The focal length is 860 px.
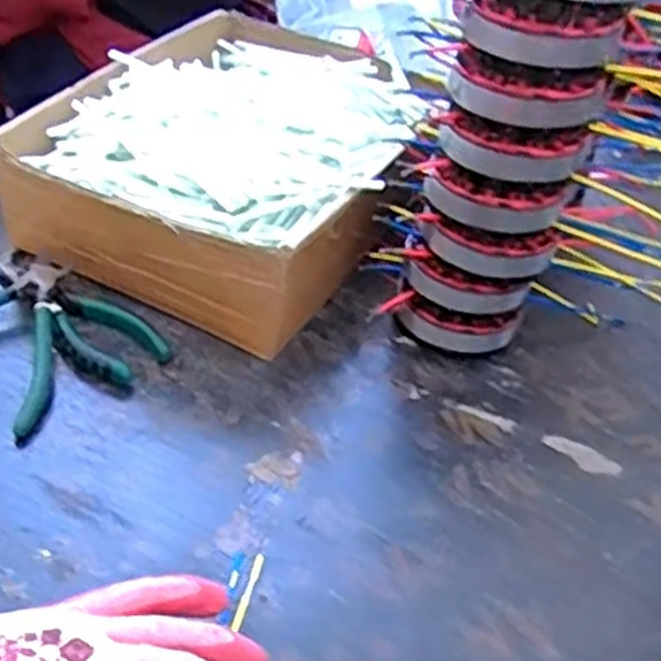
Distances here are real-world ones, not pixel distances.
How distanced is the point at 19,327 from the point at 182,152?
0.536 ft

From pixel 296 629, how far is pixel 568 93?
1.076 feet

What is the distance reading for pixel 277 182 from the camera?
23.38 inches

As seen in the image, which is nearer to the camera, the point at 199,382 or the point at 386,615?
the point at 386,615

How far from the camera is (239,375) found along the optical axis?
56.6 cm

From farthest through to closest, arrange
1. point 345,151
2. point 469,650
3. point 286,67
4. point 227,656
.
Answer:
point 286,67, point 345,151, point 469,650, point 227,656

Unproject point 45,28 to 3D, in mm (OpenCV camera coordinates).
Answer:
(-336, -354, 1003)

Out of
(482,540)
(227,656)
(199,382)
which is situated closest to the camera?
(227,656)

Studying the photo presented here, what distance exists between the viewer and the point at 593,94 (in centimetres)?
50.5

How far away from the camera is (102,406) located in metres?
0.529

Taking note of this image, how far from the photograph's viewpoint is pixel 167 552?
45.6cm

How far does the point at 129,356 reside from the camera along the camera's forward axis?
567mm

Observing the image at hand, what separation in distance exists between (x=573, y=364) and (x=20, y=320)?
0.385 m

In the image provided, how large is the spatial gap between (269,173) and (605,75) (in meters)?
0.218

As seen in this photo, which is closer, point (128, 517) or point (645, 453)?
point (128, 517)

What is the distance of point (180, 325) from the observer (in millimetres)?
598

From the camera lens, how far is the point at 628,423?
0.579 metres

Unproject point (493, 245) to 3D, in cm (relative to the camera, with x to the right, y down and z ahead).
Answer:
(10.0, -5.2, 54.6)

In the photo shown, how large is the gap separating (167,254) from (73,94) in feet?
0.544

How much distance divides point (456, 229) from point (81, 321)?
0.847 ft

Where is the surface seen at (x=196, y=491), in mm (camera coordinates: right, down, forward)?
(-77, 92, 484)

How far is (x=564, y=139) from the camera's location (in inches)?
20.38
